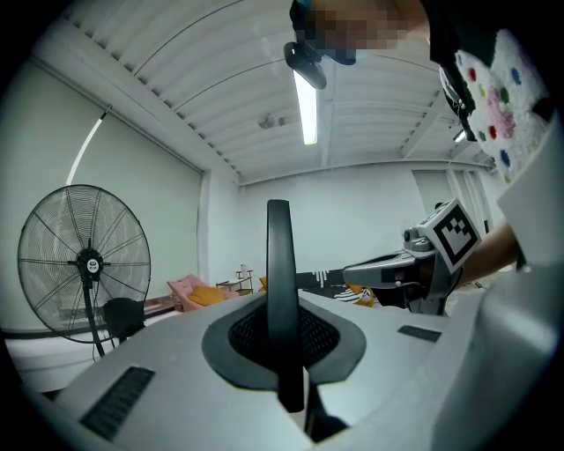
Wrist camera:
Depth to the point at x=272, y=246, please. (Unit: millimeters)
Approximately 100 millimeters
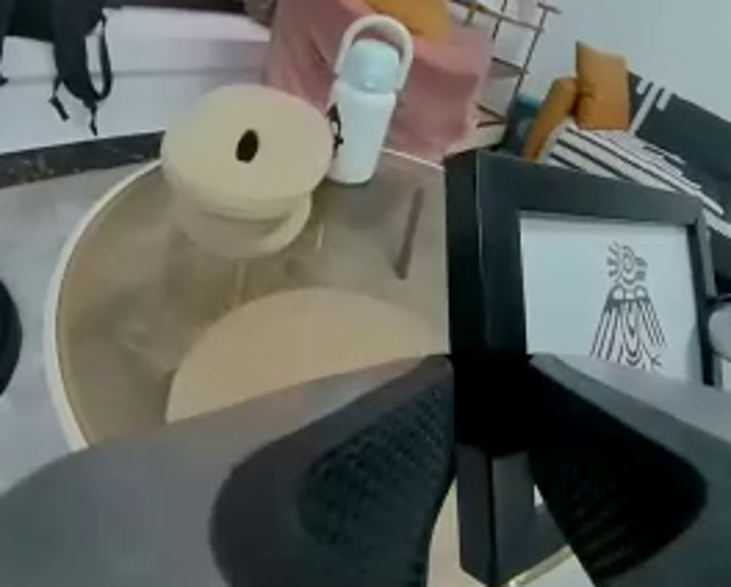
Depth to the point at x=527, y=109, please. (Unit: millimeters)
Approximately 1824 millimeters
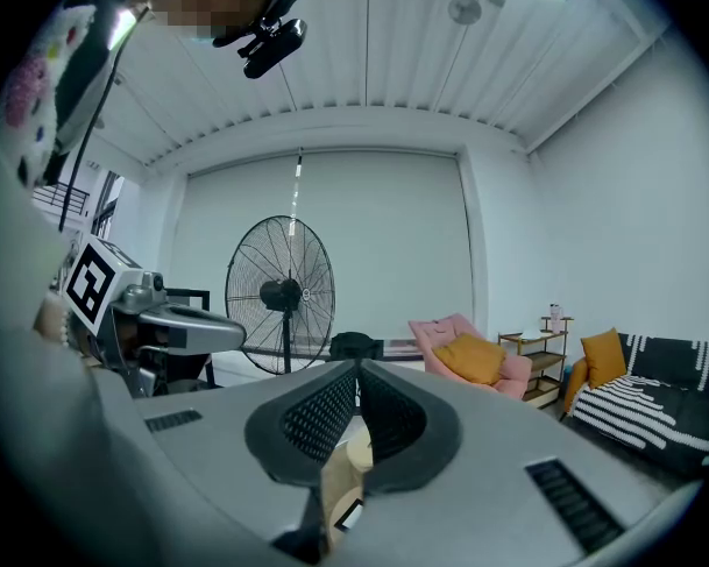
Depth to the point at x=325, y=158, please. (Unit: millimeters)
Approximately 1561 millimeters
